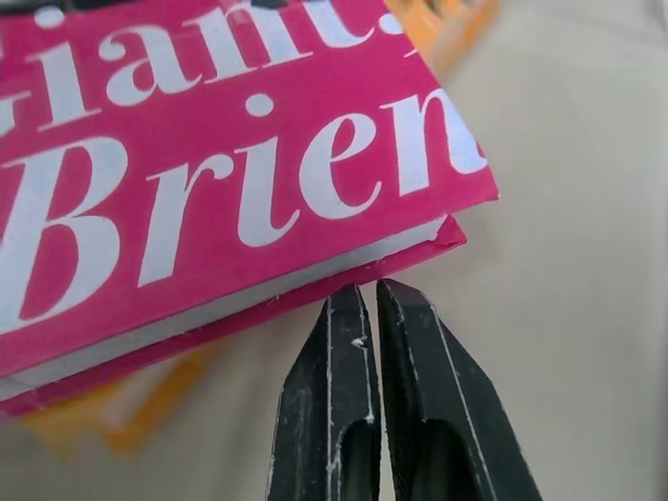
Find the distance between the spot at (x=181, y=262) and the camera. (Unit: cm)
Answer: 9.2
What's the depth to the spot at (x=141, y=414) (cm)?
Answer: 11.2
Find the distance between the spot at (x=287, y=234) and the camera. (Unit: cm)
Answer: 9.5
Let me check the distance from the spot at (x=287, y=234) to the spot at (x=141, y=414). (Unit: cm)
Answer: 6.6
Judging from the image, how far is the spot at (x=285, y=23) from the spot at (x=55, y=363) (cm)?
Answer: 10.9
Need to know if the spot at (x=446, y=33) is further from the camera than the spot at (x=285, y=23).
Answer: Yes.
